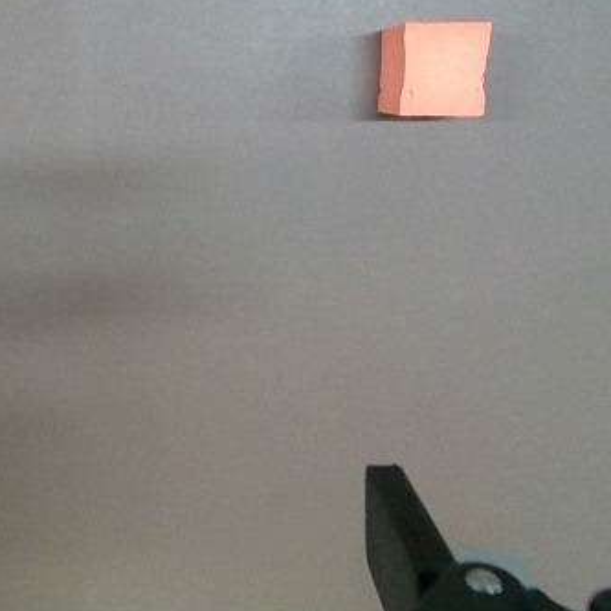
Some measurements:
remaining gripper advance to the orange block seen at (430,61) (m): 0.338
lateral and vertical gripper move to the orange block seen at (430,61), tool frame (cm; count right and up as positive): [16.9, 13.0]
